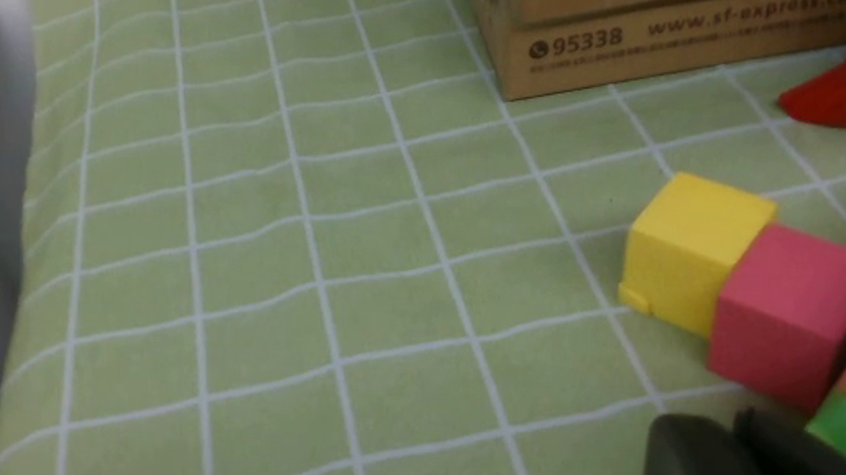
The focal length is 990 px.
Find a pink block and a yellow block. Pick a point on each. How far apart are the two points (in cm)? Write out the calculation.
Pink block: pixel (792, 311), depth ≈ 29.4 cm
Yellow block: pixel (698, 249), depth ≈ 32.0 cm
Gap in the image plane ≈ 2.5 cm
Depth gap = 32.0 - 29.4 = 2.6 cm
Straight-line distance = √(gap in the image plane² + depth gap²) = √(2.5² + 2.6²) = 3.6 cm
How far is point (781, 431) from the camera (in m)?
0.10
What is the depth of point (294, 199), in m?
0.42
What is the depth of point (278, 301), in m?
0.38
